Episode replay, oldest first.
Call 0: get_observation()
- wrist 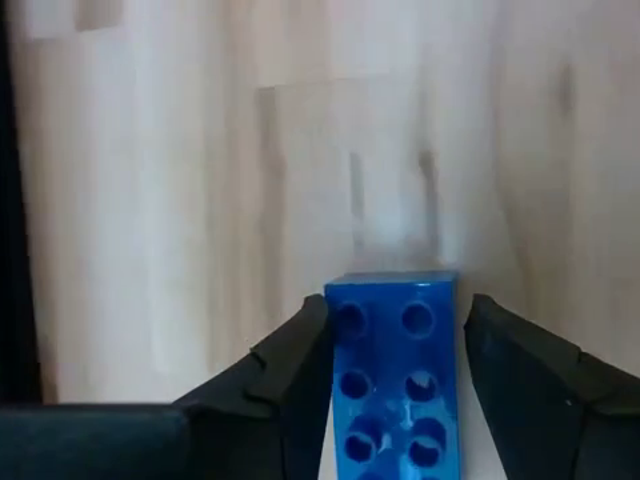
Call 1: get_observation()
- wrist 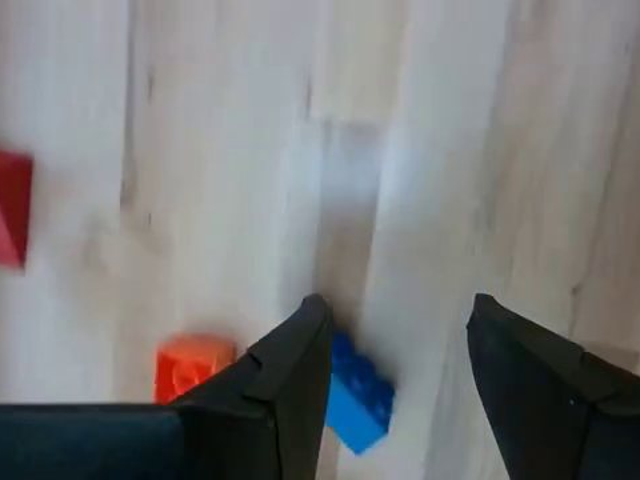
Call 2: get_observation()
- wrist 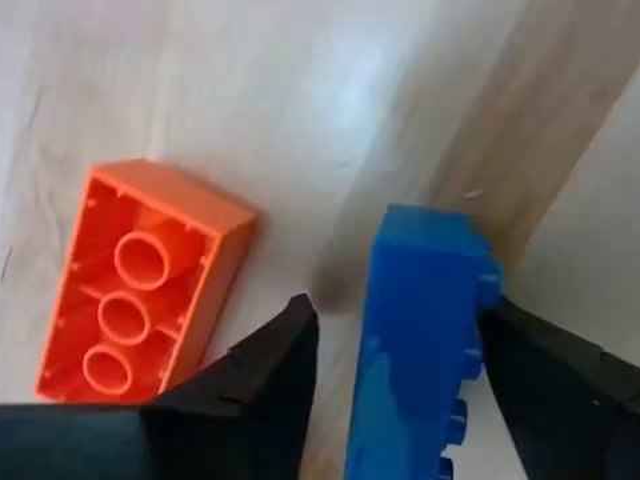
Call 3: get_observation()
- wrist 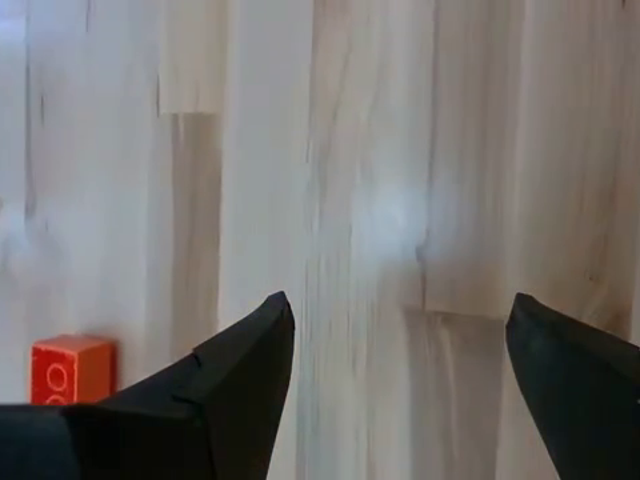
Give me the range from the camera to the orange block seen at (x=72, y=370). Roughly 22.0 cm from the viewpoint.
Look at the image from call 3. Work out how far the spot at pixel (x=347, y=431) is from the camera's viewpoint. 18.8 cm, roughly.
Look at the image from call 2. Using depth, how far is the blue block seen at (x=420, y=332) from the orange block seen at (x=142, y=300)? The distance is about 5.8 cm.
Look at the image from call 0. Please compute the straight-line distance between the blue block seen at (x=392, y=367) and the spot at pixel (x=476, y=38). Around 8.6 cm.
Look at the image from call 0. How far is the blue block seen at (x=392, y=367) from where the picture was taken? Roughly 10.1 cm from the viewpoint.
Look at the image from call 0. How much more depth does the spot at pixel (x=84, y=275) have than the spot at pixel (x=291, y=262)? About 2.7 cm further away.
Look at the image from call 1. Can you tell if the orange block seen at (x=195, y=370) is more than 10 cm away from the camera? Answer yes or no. Yes
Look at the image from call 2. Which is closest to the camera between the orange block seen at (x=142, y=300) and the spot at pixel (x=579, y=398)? It looks like the spot at pixel (x=579, y=398) is nearer.
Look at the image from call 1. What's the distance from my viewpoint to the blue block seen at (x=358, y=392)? About 18.9 cm.
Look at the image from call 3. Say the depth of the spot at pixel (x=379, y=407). Close to 18.2 cm.
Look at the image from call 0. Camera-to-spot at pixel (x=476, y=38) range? 10.8 cm, roughly.
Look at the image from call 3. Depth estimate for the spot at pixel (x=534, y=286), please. Approximately 15.7 cm.
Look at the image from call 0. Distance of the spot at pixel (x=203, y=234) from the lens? The spot at pixel (x=203, y=234) sits about 14.0 cm away.
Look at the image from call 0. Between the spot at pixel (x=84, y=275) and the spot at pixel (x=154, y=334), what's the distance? 3.4 cm
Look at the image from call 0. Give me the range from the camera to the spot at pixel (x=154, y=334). Looks like 14.9 cm.
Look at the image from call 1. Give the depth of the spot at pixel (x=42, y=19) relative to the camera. The depth is 22.5 cm.
